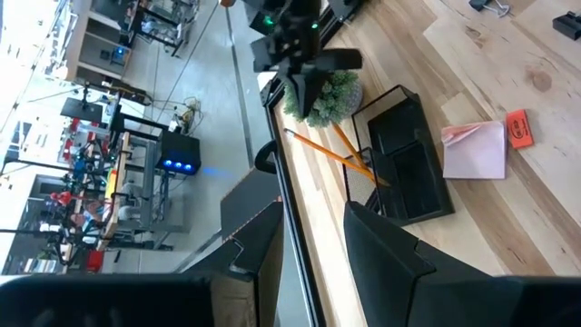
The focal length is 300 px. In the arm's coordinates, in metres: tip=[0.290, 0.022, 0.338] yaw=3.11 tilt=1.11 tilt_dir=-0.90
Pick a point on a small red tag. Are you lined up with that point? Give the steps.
Small red tag: at (517, 129)
Going straight down, the gripper lands at: (573, 263)
Gap right in the image ≈ -0.004 m
Gap up in the image ≈ 0.160 m
Image right, in the arm's axes = (cos(yaw), sin(yaw)) = (cos(3.11), sin(3.11)) = (-1.000, 0.032)
Image up, in the arm's axes = (-sin(yaw), cos(yaw)) = (-0.032, -1.000)
Move = gap right × image right + gap up × image up = -0.004 × (-1.000, 0.032) + 0.160 × (-0.032, -1.000) = (-0.001, -0.160) m
New position = tip + move = (0.290, 0.022) + (-0.001, -0.160) = (0.289, -0.138) m
Length of the move = √((-0.001)² + (-0.160)²) = 0.160 m
Lined up (within 0.02 m)? 0.160 ≥ 0.02, so no
